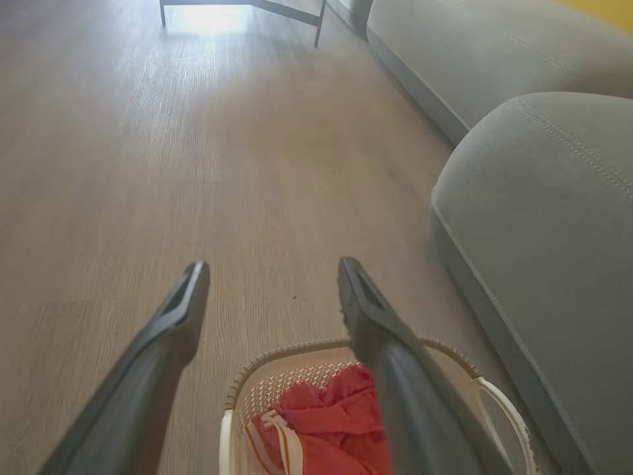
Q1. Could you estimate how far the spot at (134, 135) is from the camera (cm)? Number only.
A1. 82.3

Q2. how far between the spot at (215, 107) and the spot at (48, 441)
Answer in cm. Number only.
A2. 91.3

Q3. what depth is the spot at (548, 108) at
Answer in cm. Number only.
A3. 47.6

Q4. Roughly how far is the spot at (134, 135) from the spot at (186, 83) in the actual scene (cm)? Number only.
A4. 34.1

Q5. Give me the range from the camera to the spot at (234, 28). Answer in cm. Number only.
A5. 145.7

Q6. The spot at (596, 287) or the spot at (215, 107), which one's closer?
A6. spot at (596, 287)

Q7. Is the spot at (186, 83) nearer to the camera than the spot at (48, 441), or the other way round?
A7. spot at (48, 441)

